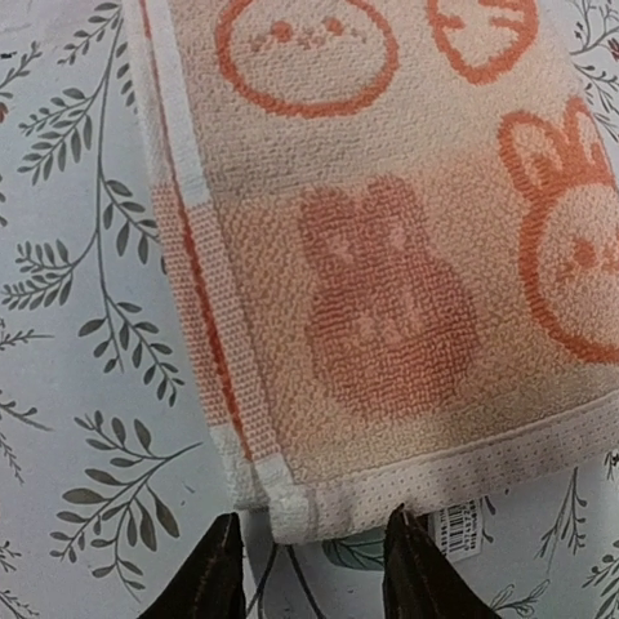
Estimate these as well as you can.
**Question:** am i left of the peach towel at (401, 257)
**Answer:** Yes.

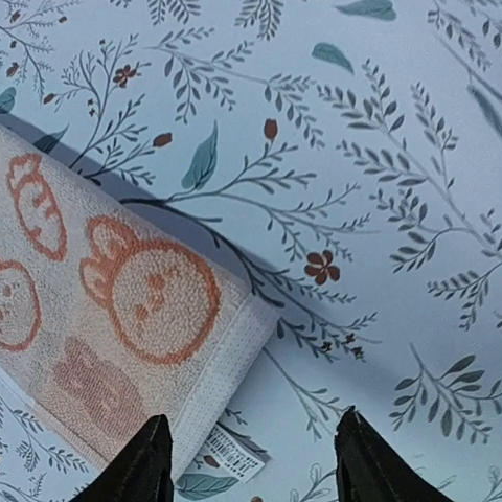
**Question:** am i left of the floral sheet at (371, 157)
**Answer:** Yes.

